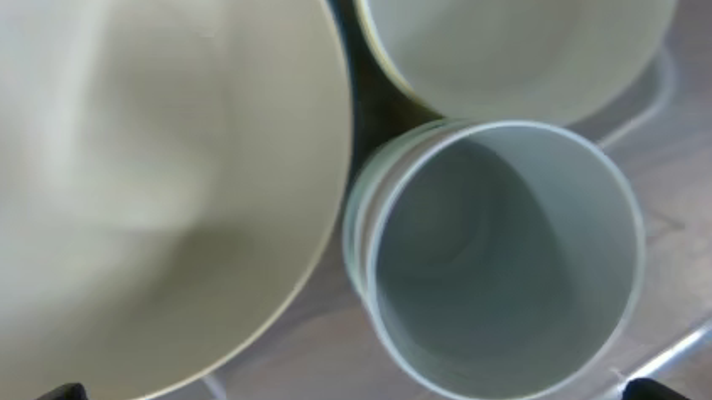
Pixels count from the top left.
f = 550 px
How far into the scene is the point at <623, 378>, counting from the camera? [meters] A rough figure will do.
Roughly 0.30 m.

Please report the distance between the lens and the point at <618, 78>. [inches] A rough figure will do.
Approximately 8 in.

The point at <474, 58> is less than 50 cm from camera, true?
Yes.

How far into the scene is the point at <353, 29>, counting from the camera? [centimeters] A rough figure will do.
Its depth is about 25 cm.

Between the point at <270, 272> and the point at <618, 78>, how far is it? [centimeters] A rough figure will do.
15 cm

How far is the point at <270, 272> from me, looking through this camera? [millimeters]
I'd estimate 210 mm.

